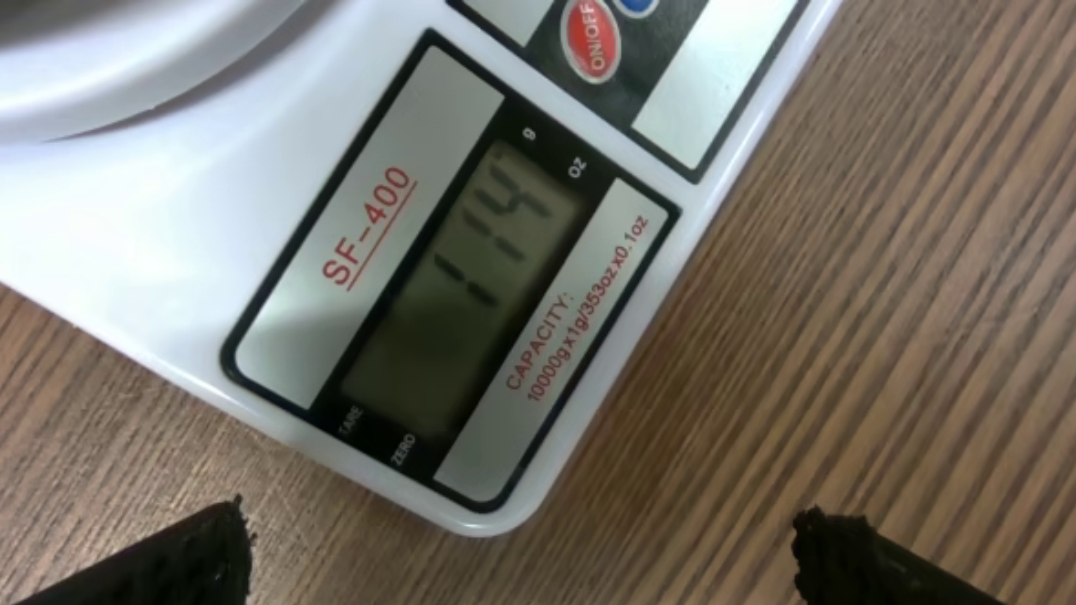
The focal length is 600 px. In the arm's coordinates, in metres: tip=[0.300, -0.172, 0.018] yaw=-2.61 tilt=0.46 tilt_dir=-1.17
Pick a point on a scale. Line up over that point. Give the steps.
Scale: pixel (377, 238)
Spot straight below the gripper: (529, 513)
Offset right in the image ≈ -0.027 m
Offset up in the image ≈ 0.049 m
Image right, in the arm's axes = (cos(yaw), sin(yaw)) = (cos(-2.61), sin(-2.61)) = (-0.862, -0.507)
Image up, in the arm's axes = (-sin(yaw), cos(yaw)) = (0.507, -0.862)
Move = offset right * image right + offset up * image up = -0.027 * (-0.862, -0.507) + 0.049 * (0.507, -0.862) = (0.048, -0.029) m
Goal = tip + move = (0.300, -0.172) + (0.048, -0.029) = (0.348, -0.201) m
Length of the move = sqrt(0.048^2 + (-0.029)^2) = 0.056 m
Lined up before moving (within 0.02 m)? 0.056 >= 0.02, so no
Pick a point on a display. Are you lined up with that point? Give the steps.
Display: pixel (474, 284)
Spot straight below the gripper: (529, 513)
Offset right in the image ≈ -0.010 m
Offset up in the image ≈ 0.042 m
Image right, in the arm's axes = (cos(yaw), sin(yaw)) = (cos(-2.61), sin(-2.61)) = (-0.862, -0.507)
Image up, in the arm's axes = (-sin(yaw), cos(yaw)) = (0.507, -0.862)
Move = offset right * image right + offset up * image up = -0.010 * (-0.862, -0.507) + 0.042 * (0.507, -0.862) = (0.030, -0.031) m
Goal = tip + move = (0.300, -0.172) + (0.030, -0.031) = (0.330, -0.203) m
Length of the move = sqrt(0.030^2 + (-0.031)^2) = 0.043 m
Lined up (within 0.02 m)? 0.043 >= 0.02, so no
